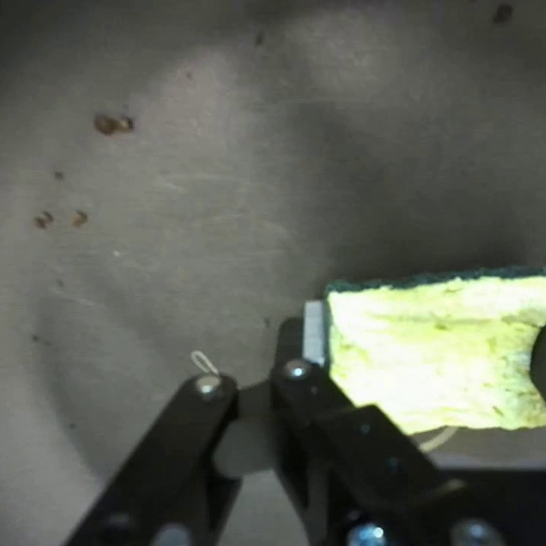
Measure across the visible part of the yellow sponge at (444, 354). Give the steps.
Physical span ≈ 4.5 cm
Endpoints: (440, 276), (448, 427)
Apparent span = √((448 − 440)² + (427 − 276)²) = 151 px
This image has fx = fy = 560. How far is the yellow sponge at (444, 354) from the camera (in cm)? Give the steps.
Distance = focal length × physical span ÷ apparent span = 560 × 4.5 ÷ 151 = 16.7 cm
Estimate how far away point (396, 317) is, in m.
0.154
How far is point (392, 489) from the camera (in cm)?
8.4
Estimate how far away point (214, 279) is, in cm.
17.3
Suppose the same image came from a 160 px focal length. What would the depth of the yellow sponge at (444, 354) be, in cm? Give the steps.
Distance = focal length × physical span ÷ apparent span = 160 × 4.5 ÷ 151 = 4.8 cm
